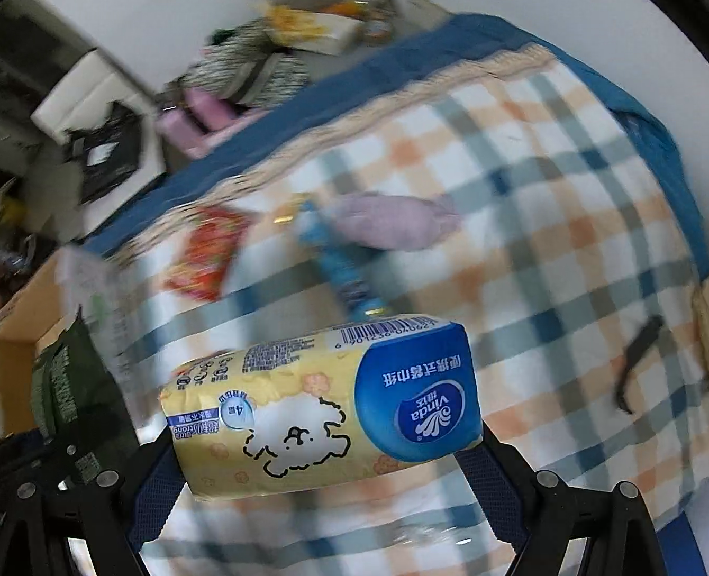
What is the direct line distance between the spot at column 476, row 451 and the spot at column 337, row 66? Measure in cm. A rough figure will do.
99 cm
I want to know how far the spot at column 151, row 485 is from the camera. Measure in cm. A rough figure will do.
6 cm
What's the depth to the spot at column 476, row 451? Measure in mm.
87 mm
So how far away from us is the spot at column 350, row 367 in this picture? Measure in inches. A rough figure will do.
3 in
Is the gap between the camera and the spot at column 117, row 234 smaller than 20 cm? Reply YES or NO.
NO
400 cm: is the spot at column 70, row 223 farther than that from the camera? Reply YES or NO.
NO
